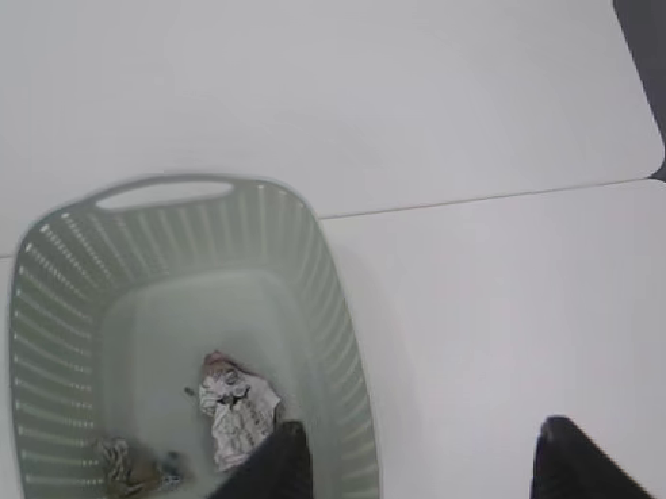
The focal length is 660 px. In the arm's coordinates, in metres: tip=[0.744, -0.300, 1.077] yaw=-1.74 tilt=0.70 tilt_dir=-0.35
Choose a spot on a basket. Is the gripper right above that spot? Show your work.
Basket: pixel (343, 405)
Spot straight below the gripper: (339, 463)
Error right in the picture ≈ 0.001 m
Error up in the picture ≈ 0.033 m
Picture right, in the arm's axes = (cos(yaw), sin(yaw)) = (cos(-1.74), sin(-1.74)) = (-0.168, -0.986)
Picture up, in the arm's axes = (-sin(yaw), cos(yaw)) = (0.986, -0.168)
Move = error right * picture right + error up * picture up = 0.001 * (-0.168, -0.986) + 0.033 * (0.986, -0.168) = (0.032, -0.007) m
New position = tip + move = (0.744, -0.300) + (0.032, -0.007) = (0.776, -0.307) m
Distance to move = sqrt(0.032^2 + (-0.007)^2) = 0.033 m
Lined up (within 0.02 m)? 0.033 >= 0.02, so no
